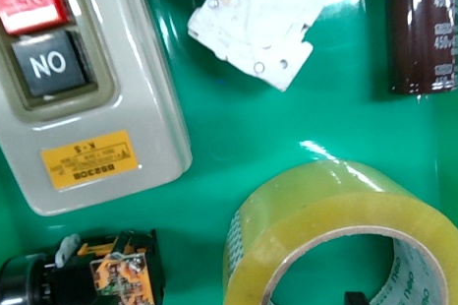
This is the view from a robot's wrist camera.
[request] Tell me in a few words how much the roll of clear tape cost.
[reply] Can't tell from the photo
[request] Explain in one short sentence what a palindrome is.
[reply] A palindrome is a word or phrase that reads the same forwards and backwards.
[request] my fingertips and the dark capacitor seen at (422, 30), less than 30 cm apart? Return a boolean.
[reply] True
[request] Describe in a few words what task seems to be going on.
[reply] Possibly picking or sorting assorted parts
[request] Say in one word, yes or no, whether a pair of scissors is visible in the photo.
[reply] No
